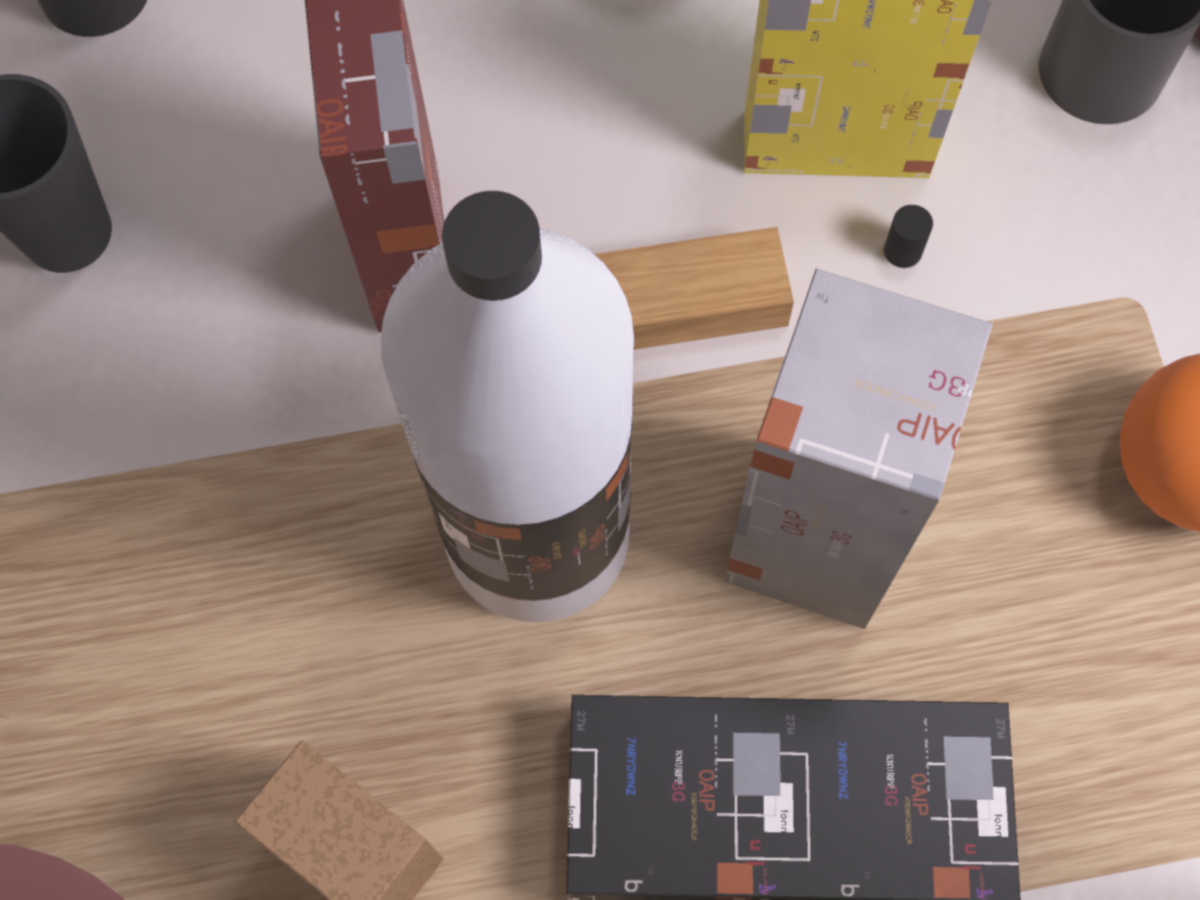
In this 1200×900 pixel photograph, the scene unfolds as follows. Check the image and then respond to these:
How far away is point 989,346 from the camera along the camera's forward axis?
2.741ft

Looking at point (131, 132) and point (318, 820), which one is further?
point (131, 132)

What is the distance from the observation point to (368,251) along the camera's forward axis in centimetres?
75.8

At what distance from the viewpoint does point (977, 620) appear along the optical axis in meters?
0.789

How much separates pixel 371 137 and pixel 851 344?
21.1 centimetres

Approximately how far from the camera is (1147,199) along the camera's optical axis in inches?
33.95

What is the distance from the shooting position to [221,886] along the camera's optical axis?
0.751 metres

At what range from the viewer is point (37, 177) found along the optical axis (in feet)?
2.782

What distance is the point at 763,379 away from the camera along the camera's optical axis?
0.831m

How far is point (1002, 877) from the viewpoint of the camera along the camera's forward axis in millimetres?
713

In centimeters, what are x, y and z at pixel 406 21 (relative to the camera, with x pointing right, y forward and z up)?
(-8.4, 73.2, 18.6)

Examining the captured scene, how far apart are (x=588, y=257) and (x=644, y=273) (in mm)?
237

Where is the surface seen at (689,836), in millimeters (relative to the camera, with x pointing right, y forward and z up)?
(38, 720, -165)

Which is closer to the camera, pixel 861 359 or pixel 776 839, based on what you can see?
pixel 861 359

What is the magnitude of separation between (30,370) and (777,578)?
0.383m

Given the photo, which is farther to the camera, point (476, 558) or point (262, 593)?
point (262, 593)

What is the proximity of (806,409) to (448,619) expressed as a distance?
24.8cm
